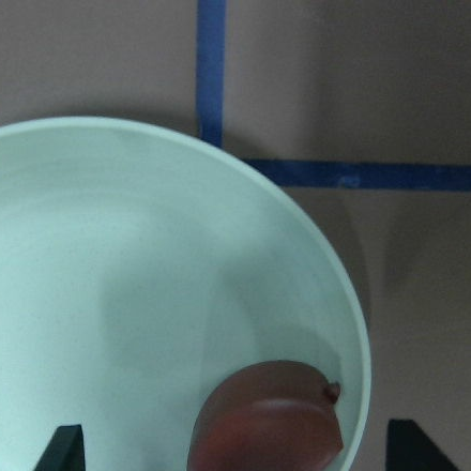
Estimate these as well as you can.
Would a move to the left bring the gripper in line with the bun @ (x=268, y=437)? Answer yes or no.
no

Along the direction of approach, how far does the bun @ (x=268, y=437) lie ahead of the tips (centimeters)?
For the fingertips to be even with the bun @ (x=268, y=437), the arm must advance 0.9cm.

